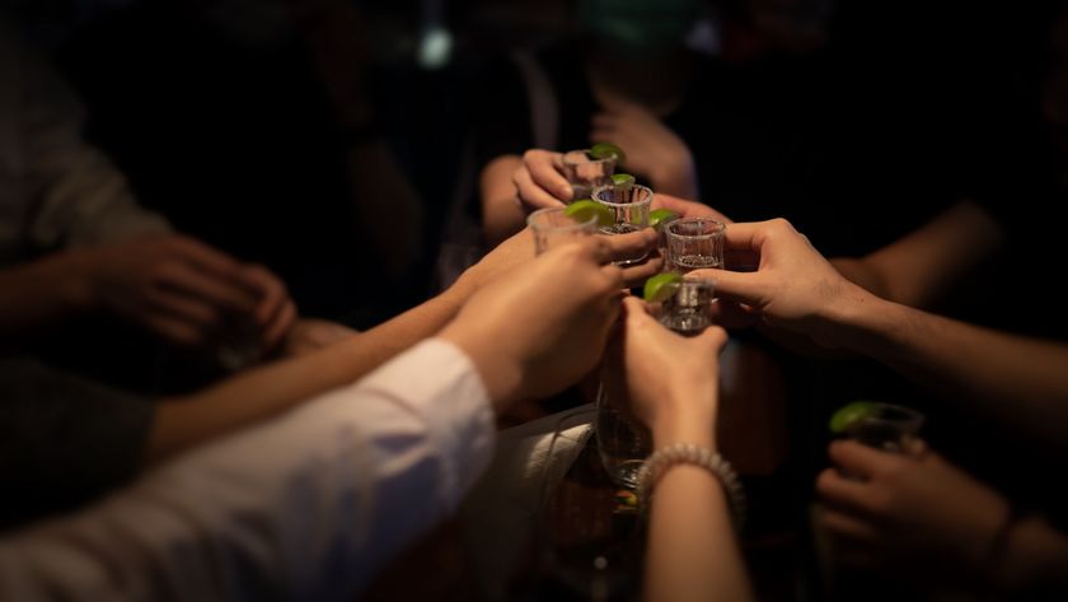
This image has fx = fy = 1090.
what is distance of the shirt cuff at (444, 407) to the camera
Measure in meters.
About 0.749m from the camera.
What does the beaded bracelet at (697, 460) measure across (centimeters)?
7.5cm wide.
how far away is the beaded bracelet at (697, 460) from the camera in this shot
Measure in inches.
About 30.9in from the camera.
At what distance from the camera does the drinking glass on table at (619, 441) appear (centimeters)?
The camera is 92.2cm from the drinking glass on table at (619, 441).
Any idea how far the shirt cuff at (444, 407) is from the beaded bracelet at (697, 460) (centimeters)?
~18.7cm
